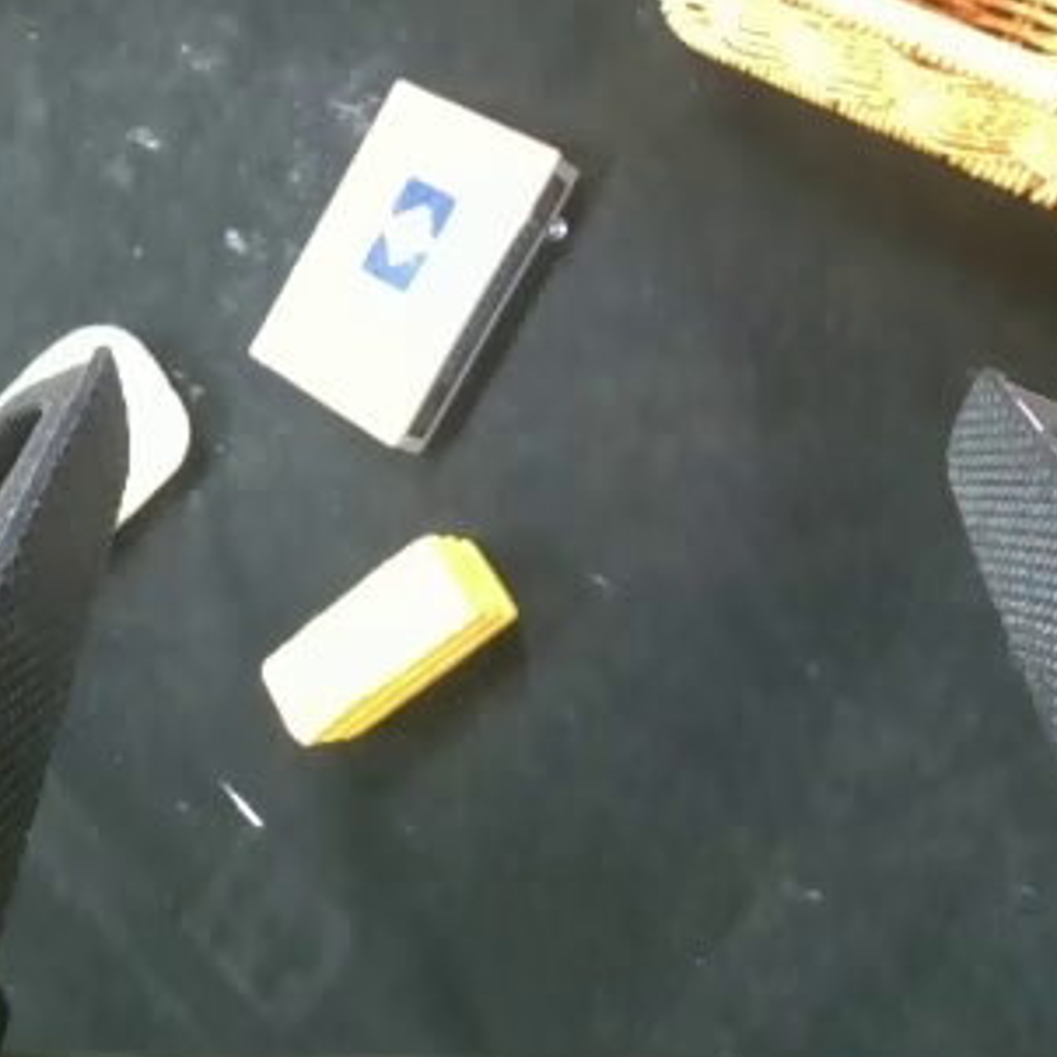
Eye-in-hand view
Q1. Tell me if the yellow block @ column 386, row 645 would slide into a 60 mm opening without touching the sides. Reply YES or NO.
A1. YES

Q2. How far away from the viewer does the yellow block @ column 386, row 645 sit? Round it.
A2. Approximately 31 cm

